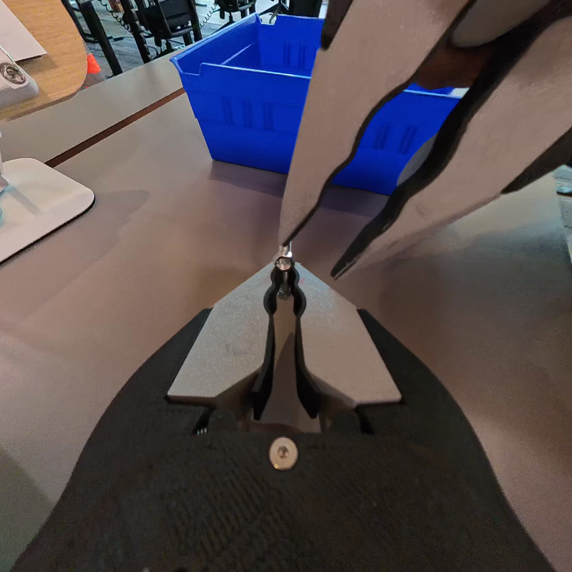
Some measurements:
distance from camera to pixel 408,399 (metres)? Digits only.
0.064
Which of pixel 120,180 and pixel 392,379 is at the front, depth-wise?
pixel 392,379
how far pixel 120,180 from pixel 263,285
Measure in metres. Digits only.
0.296
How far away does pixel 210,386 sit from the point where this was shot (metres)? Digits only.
0.067
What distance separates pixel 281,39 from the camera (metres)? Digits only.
0.344
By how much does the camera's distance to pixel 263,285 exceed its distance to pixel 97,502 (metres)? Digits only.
0.066
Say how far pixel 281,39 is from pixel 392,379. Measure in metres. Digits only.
0.471
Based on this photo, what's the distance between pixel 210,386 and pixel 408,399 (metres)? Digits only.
0.054
